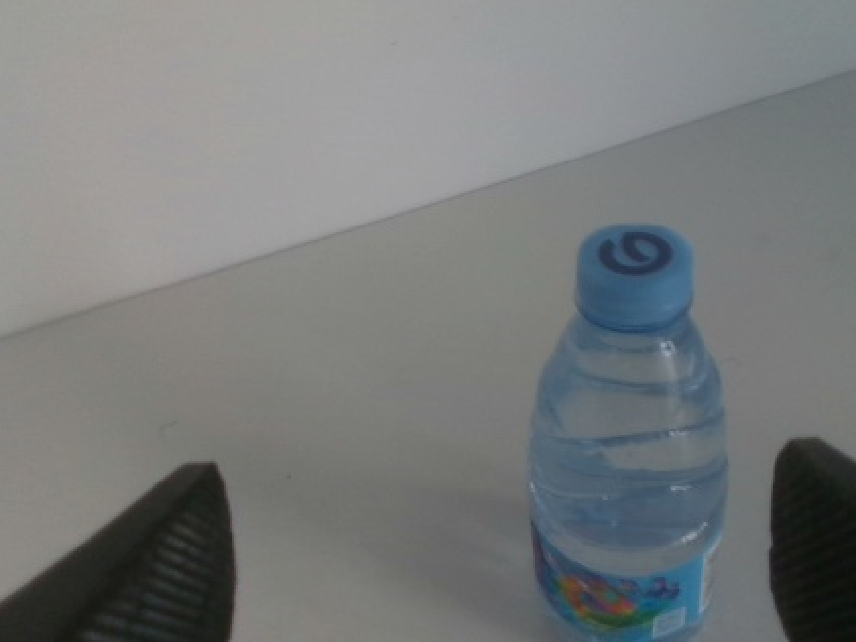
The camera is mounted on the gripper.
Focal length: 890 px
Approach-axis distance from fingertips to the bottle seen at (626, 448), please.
~128mm

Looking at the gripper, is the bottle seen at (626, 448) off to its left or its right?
right

